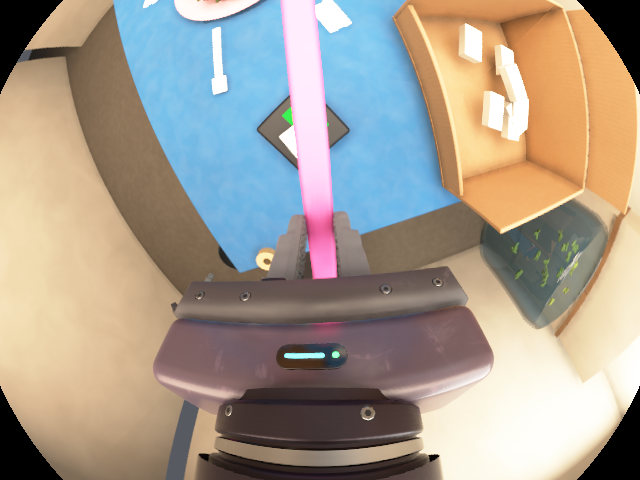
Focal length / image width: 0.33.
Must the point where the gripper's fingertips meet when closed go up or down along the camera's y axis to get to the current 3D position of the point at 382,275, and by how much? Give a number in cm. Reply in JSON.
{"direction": "down", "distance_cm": 2.5}

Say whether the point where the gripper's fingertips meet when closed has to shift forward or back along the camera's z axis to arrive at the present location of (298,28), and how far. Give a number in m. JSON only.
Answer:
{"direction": "back", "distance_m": 0.079}

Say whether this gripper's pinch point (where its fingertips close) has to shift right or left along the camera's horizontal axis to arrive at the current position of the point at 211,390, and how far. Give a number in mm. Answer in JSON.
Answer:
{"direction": "left", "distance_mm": 30}

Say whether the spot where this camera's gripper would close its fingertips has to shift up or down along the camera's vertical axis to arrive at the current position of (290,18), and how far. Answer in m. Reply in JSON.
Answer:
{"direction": "up", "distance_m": 0.127}

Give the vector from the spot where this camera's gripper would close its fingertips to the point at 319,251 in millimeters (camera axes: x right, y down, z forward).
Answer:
(0, 22, 11)

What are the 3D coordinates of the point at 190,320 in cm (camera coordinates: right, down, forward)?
(-4.7, 2.9, 6.3)

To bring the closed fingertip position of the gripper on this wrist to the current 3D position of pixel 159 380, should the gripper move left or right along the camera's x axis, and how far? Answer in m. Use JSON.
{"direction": "left", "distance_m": 0.051}

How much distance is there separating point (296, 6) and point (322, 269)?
0.678 feet

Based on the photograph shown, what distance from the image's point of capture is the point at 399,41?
1.041ft

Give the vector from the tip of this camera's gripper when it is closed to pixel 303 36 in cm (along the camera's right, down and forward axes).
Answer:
(-1.0, -11.4, -7.5)

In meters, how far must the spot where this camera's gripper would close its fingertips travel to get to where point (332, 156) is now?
0.38

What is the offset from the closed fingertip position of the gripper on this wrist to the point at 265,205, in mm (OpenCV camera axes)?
(-148, -82, 396)

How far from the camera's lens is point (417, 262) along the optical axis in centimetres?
160.8

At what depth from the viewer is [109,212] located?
1.23 meters

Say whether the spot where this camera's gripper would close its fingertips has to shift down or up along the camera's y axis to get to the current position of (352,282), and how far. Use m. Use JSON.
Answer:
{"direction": "down", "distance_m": 0.028}

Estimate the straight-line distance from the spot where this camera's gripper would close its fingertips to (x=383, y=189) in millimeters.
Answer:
422

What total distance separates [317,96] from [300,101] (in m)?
0.01

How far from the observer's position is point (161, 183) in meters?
1.24

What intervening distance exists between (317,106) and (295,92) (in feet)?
0.06

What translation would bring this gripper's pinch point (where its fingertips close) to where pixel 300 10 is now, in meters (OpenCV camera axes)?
(-0.012, -0.132, -0.087)
